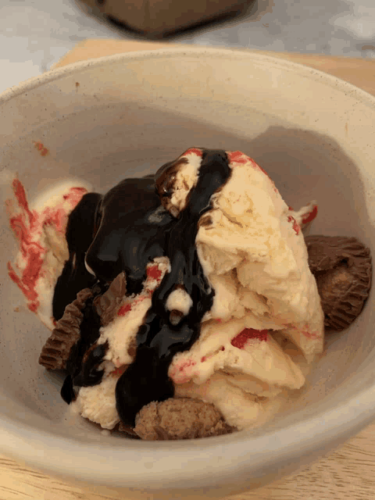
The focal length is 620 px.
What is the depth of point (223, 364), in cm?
17.8
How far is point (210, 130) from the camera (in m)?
0.229
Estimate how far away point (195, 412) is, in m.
0.172
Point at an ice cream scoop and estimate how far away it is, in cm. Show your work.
Position in the image: (186, 294)
Opposite edges: (62, 392), (312, 202)
Apparent size = sqrt((312 - 62)^2 + (392 - 202)^2) = 314 px
Actual size ≈ 9.4 cm
Depth = focal length * actual size / apparent size = 620 * 9.4 / 314 = 18.6 cm
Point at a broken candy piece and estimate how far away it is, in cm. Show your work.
Position in the image: (180, 420)
Opposite edges: (135, 420), (232, 427)
Apparent size = sqrt((232 - 135)^2 + (427 - 420)^2) = 97 px
Actual size ≈ 2.7 cm
Depth = focal length * actual size / apparent size = 620 * 2.7 / 97 = 17.3 cm
